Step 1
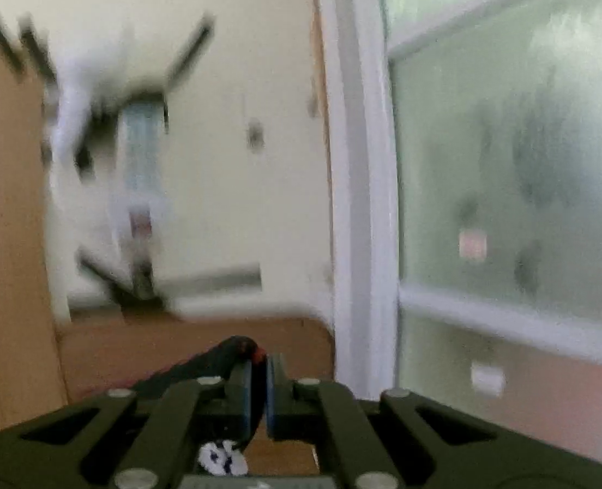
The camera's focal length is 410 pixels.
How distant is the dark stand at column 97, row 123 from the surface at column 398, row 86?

340mm.

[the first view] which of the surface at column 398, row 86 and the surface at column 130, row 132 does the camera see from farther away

The surface at column 398, row 86.

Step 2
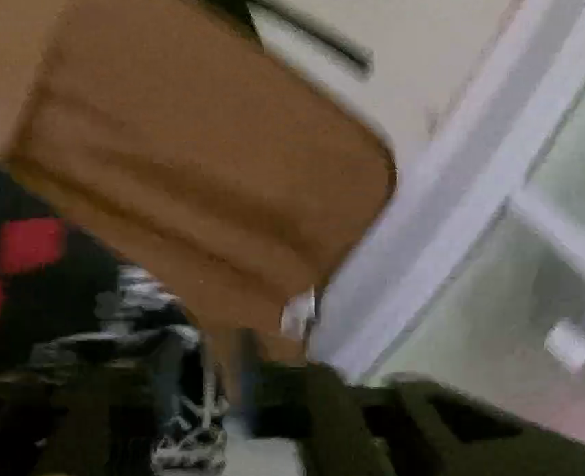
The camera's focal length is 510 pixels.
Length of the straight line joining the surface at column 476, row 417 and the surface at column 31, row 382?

77mm.

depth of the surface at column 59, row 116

308mm.

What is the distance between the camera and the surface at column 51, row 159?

316mm.

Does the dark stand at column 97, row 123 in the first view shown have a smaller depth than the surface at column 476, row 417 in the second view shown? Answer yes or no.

No.

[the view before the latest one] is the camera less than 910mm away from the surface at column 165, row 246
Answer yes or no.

Yes.

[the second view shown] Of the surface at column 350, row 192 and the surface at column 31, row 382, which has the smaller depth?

The surface at column 31, row 382.

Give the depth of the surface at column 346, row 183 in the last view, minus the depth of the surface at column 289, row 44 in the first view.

-102mm.

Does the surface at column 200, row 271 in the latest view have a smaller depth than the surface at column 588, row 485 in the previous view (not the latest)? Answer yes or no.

No.

